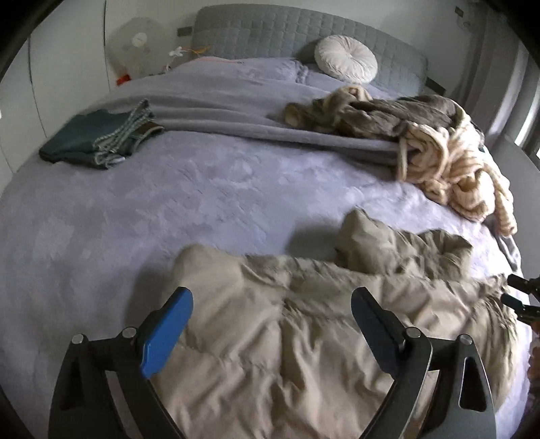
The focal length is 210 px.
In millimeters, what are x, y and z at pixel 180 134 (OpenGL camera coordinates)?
(-209, 218, -407)

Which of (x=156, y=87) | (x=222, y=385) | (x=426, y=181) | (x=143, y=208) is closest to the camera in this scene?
(x=222, y=385)

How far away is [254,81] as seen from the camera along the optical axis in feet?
2.098

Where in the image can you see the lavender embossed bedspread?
(168, 189)

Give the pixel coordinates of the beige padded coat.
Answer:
[303,324]

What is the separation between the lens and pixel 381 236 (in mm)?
213

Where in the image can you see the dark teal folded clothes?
(97, 137)

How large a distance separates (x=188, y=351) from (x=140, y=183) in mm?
280

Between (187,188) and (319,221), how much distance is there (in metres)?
0.205

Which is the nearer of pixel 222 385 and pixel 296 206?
pixel 222 385

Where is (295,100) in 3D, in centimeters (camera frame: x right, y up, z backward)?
(7.3, 40.5, -55.9)

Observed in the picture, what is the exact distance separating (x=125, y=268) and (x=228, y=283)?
14.0 centimetres

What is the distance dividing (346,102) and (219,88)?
468 millimetres

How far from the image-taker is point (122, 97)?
0.446 meters

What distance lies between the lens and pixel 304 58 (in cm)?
94.0

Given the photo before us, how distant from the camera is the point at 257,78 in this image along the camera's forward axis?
2.164 ft

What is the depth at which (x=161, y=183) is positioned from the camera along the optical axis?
0.985ft

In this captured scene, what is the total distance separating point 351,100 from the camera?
1.142 feet

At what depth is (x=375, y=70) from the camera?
2.693ft
